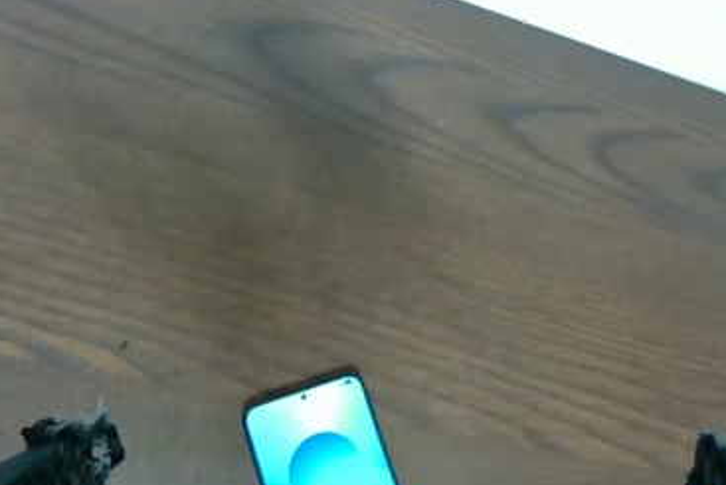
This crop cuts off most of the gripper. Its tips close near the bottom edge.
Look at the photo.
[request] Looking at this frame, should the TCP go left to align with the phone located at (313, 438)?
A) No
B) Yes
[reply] B)
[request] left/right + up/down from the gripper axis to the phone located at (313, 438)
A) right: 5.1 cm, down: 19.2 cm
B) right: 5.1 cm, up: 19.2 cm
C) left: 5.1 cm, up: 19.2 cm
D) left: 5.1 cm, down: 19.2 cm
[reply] D)
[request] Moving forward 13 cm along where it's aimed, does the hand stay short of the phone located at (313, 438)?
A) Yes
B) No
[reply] A)
